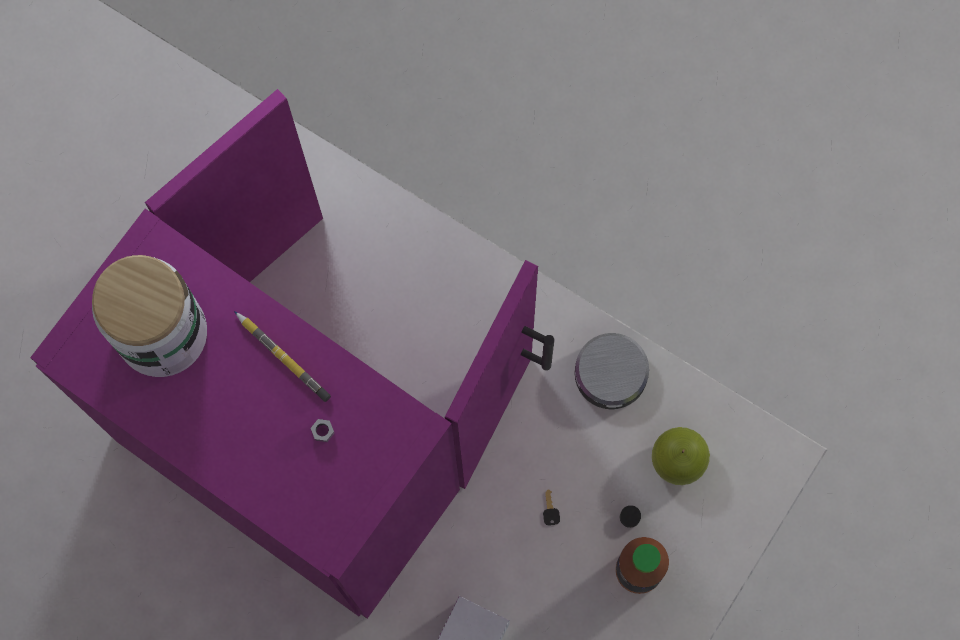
The pen at [284, 357] and the nut at [317, 425] sit about 0.07 meters from each other.
In camera coordinates, pixel [362, 496] has a depth of 2.03 meters.
Seen from the camera, of the can at [611, 371] and the nut at [317, 425] the further one is the can.
distance from the can at [611, 371] to the jar at [149, 315] is roughly 0.72 meters
In the real scene, pixel [362, 496] and pixel [782, 111] are separated by 1.69 meters, point to point.
Relative to the camera, the pen at [284, 357] sits at a depth of 2.05 meters.
